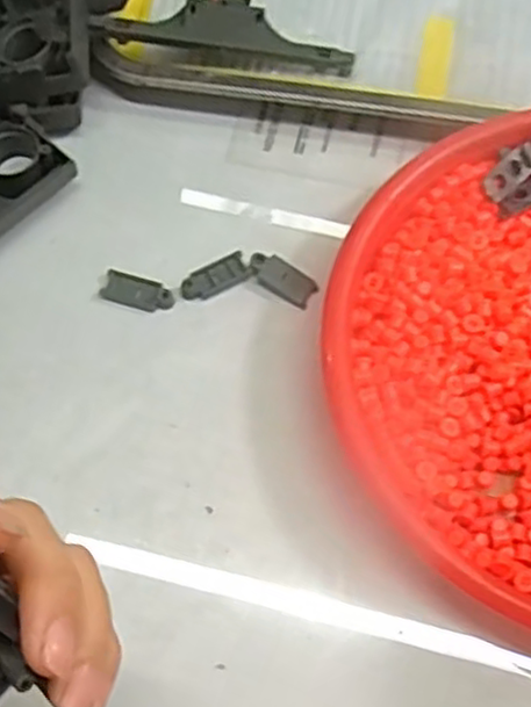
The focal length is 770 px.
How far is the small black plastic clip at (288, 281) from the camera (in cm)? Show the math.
Edges: (250, 259), (311, 298)
Physical size ≈ 3.6 cm
Size in the image = √((311 − 250)² + (298 − 259)²) = 72 px
Depth = focal length × physical size / size in the image = 770 × 3.6 / 72 = 38.5 cm
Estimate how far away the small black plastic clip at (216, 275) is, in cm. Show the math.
Edges: (180, 295), (248, 263)
Physical size ≈ 3.7 cm
Size in the image = √((248 − 180)² + (295 − 263)²) = 75 px
Depth = focal length × physical size / size in the image = 770 × 3.7 / 75 = 38.0 cm
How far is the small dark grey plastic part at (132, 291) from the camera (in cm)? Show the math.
Edges: (102, 283), (174, 303)
Physical size ≈ 3.7 cm
Size in the image = √((174 − 102)² + (303 − 283)²) = 75 px
Depth = focal length × physical size / size in the image = 770 × 3.7 / 75 = 38.0 cm
